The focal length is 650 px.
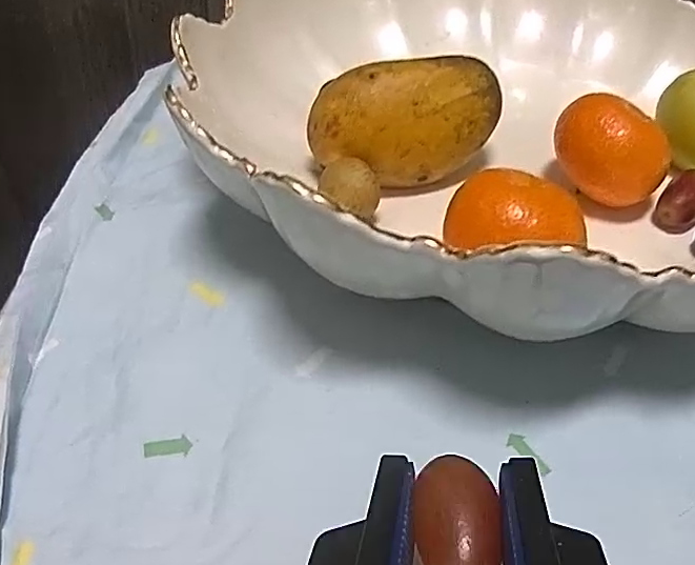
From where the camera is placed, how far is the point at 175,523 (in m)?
0.160

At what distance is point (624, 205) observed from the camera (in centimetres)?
22.8

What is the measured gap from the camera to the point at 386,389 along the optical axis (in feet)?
0.625

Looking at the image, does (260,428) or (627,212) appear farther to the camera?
(627,212)

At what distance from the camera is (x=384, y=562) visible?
82 mm

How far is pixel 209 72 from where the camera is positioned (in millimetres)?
230

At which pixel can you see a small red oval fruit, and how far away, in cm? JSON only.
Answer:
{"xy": [456, 531], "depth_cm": 10.4}

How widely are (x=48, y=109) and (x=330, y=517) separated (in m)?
0.398

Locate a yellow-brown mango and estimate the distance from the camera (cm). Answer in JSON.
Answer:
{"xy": [407, 121], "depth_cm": 22.6}

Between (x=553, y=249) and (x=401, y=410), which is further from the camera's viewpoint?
(x=401, y=410)

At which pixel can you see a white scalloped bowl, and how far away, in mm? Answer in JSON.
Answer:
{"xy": [570, 303], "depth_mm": 142}

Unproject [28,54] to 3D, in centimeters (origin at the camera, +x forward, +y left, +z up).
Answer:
(40.0, 23.1, 16.1)

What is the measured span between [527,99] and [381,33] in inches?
3.26

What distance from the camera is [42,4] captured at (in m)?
0.385

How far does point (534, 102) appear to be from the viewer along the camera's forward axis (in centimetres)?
30.7

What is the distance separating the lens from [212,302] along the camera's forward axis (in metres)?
0.219

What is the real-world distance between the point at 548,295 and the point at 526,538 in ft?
0.222

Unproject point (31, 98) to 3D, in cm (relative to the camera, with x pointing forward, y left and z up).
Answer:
(41.9, 23.5, 13.4)

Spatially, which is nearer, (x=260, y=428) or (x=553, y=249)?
(x=553, y=249)

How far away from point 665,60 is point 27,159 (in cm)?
43.6
